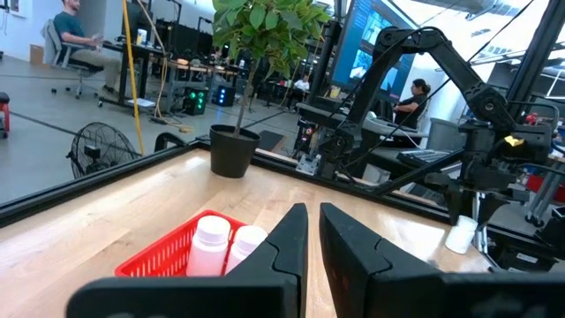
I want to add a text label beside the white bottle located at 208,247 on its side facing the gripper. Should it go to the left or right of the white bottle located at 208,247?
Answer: right
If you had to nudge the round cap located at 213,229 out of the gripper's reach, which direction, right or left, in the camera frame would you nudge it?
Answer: left
